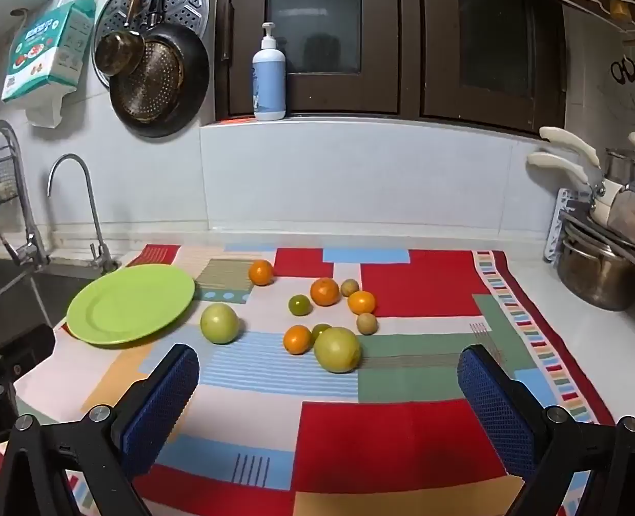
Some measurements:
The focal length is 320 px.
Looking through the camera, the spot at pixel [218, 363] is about 0.338 m away.
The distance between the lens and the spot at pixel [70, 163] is 0.563 m.
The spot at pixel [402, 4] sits 0.449 m from the camera.
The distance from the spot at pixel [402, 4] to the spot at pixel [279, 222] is 0.504 m.
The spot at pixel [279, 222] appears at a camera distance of 0.597 m.
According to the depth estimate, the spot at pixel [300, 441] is 0.250 m from the camera.
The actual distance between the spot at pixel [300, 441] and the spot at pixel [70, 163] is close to 0.764 m.
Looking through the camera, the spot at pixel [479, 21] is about 0.444 m away.
